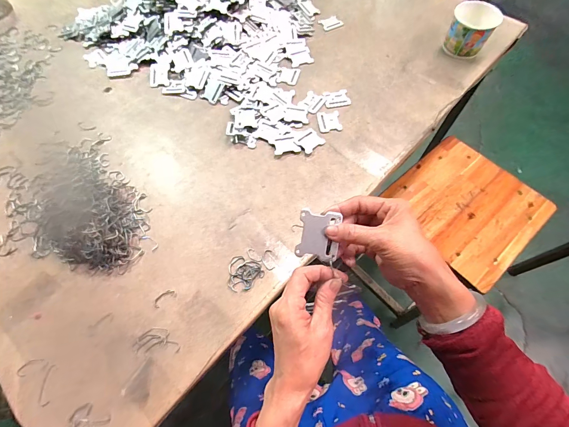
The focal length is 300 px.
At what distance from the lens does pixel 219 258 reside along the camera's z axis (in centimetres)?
47.7

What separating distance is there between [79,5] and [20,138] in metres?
0.461

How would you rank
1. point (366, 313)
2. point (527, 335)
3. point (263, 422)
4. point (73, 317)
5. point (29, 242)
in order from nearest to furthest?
point (263, 422) < point (73, 317) < point (29, 242) < point (366, 313) < point (527, 335)

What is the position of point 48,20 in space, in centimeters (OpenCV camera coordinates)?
(-61.7, -50.4, 77.2)

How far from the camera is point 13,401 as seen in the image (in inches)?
15.56

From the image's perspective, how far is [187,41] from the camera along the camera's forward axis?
2.175ft

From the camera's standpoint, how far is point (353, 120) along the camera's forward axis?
0.589m

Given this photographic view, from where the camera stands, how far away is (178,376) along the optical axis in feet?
1.321

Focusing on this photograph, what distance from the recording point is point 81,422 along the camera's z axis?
0.387 meters

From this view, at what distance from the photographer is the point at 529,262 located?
1.104 m

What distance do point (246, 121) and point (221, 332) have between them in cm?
38.6

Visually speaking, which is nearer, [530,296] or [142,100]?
[142,100]

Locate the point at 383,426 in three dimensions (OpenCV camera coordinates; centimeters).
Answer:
(13.1, 28.2, 39.0)

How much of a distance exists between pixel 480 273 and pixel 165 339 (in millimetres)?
617

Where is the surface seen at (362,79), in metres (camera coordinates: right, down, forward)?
(0.168, -0.288, 0.638)

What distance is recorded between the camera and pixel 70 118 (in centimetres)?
62.4

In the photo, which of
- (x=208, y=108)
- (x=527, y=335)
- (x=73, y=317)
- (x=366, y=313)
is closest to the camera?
(x=73, y=317)

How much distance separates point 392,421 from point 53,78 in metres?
0.951

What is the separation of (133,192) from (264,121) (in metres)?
0.279

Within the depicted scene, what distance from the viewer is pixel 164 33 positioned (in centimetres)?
67.3

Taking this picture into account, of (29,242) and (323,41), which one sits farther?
(323,41)

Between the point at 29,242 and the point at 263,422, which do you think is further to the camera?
the point at 29,242

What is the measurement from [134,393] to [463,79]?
2.648 ft
